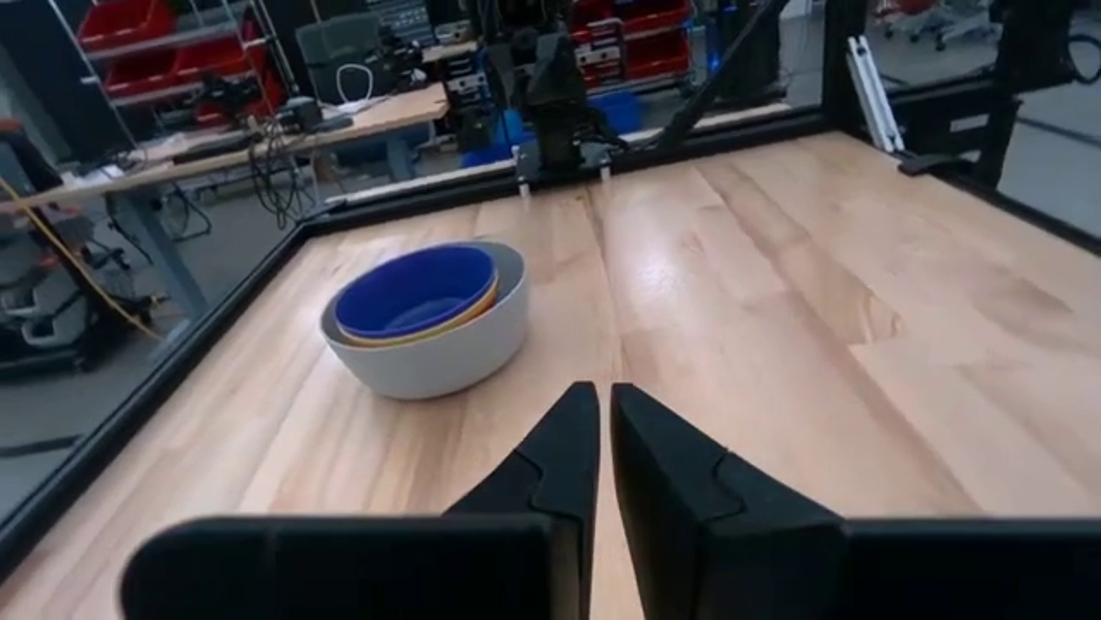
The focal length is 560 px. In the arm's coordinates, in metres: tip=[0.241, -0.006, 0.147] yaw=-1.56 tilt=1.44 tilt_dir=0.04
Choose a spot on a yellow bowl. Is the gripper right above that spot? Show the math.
Yellow bowl: at (484, 303)
Going straight down, the gripper lands: below the picture
Error right in the picture ≈ -0.080 m
Error up in the picture ≈ 0.259 m
Picture right, in the arm's axes = (cos(yaw), sin(yaw)) = (cos(-1.56), sin(-1.56)) = (0.011, -1.000)
Picture up, in the arm's axes = (-sin(yaw), cos(yaw)) = (1.000, 0.011)
Move = error right × picture right + error up × picture up = -0.080 × (0.011, -1.000) + 0.259 × (1.000, 0.011) = (0.258, 0.083) m
New position = tip + move = (0.241, -0.006) + (0.258, 0.083) = (0.499, 0.077) m
Distance to move = √(0.258² + 0.083²) = 0.271 m
Lined up (within 0.02 m)? 0.271 ≥ 0.02, so no
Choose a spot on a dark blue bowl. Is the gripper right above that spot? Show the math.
Dark blue bowl: at (422, 286)
Going straight down, the gripper lands: below the picture
Error right in the picture ≈ -0.143 m
Error up in the picture ≈ 0.332 m
Picture right, in the arm's axes = (cos(yaw), sin(yaw)) = (cos(-1.56), sin(-1.56)) = (0.011, -1.000)
Picture up, in the arm's axes = (-sin(yaw), cos(yaw)) = (1.000, 0.011)
Move = error right × picture right + error up × picture up = -0.143 × (0.011, -1.000) + 0.332 × (1.000, 0.011) = (0.330, 0.147) m
New position = tip + move = (0.241, -0.006) + (0.330, 0.147) = (0.571, 0.141) m
Distance to move = √(0.330² + 0.147²) = 0.361 m
Lined up (within 0.02 m)? 0.361 ≥ 0.02, so no
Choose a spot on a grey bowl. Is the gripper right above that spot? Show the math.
Grey bowl: at (425, 369)
Going straight down, the gripper lands: below the picture
Error right in the picture ≈ -0.124 m
Error up in the picture ≈ 0.228 m
Picture right, in the arm's axes = (cos(yaw), sin(yaw)) = (cos(-1.56), sin(-1.56)) = (0.011, -1.000)
Picture up, in the arm's axes = (-sin(yaw), cos(yaw)) = (1.000, 0.011)
Move = error right × picture right + error up × picture up = -0.124 × (0.011, -1.000) + 0.228 × (1.000, 0.011) = (0.227, 0.127) m
New position = tip + move = (0.241, -0.006) + (0.227, 0.127) = (0.468, 0.121) m
Distance to move = √(0.227² + 0.127²) = 0.260 m
Lined up (within 0.02 m)? 0.260 ≥ 0.02, so no
